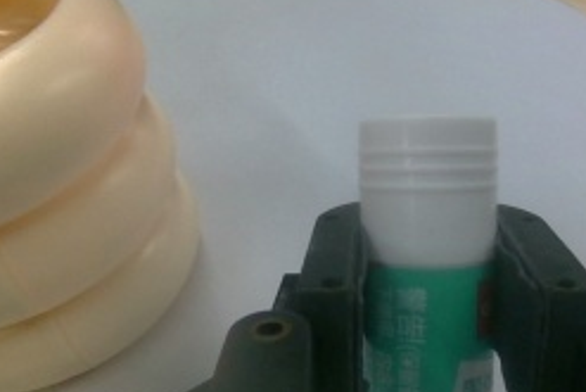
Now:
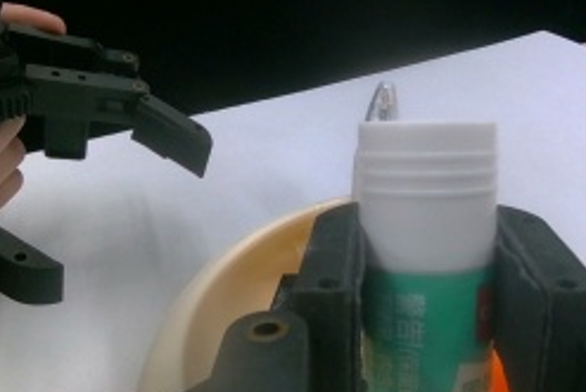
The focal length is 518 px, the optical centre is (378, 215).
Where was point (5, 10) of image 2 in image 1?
out of view
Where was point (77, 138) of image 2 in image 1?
moved
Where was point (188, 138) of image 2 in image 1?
moved
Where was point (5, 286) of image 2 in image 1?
moved
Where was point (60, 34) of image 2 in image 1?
moved
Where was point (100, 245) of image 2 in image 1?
out of view
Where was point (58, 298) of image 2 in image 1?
out of view
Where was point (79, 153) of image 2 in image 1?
out of view
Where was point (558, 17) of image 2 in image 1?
out of view
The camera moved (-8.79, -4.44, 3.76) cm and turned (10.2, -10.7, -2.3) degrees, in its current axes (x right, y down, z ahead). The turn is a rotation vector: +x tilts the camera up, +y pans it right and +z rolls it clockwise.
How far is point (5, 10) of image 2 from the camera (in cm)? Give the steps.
Match in image 1: out of view, so can't triangulate
Estimated depth ≈ 22.5 cm
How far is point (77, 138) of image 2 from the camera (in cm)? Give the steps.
Match in image 1: it moved, so can't triangulate
Estimated depth ≈ 23.9 cm
